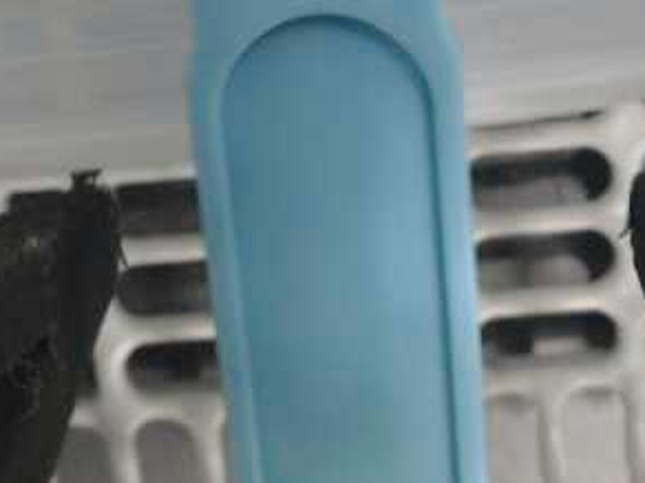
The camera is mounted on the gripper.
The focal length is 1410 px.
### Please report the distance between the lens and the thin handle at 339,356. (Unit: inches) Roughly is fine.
5 in.

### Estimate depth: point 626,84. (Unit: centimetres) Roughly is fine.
13 cm.

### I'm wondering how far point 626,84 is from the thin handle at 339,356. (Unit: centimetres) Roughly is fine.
4 cm.

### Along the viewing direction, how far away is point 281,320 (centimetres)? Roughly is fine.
14 cm.

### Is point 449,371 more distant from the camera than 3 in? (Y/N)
Y.

